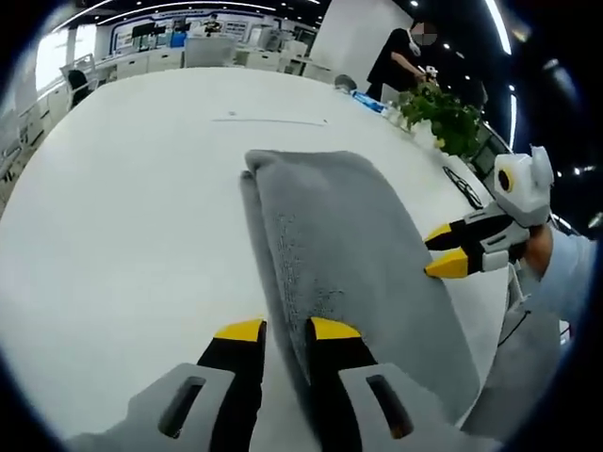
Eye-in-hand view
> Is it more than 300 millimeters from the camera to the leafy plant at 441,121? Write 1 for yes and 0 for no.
1
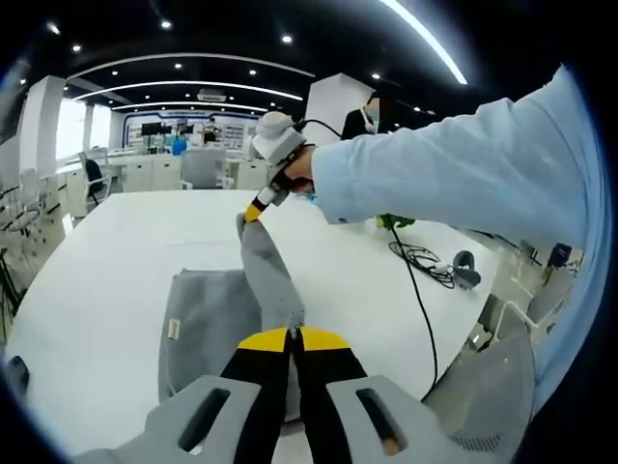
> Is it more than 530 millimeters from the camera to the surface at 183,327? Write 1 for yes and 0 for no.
0
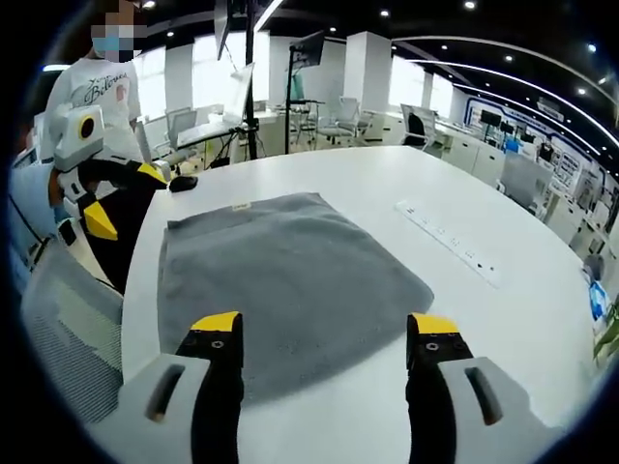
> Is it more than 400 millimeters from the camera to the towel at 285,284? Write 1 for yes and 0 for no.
0
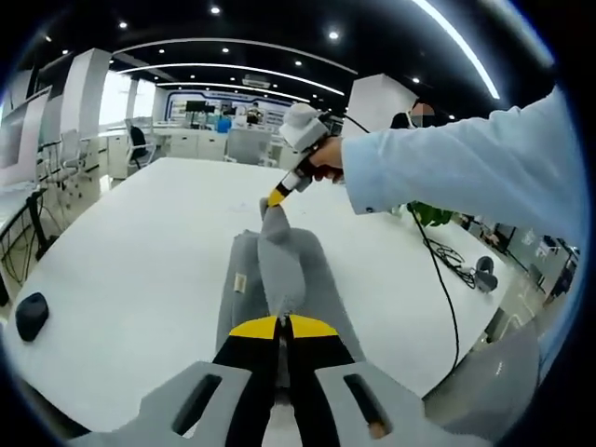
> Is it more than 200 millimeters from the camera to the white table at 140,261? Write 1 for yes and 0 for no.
1
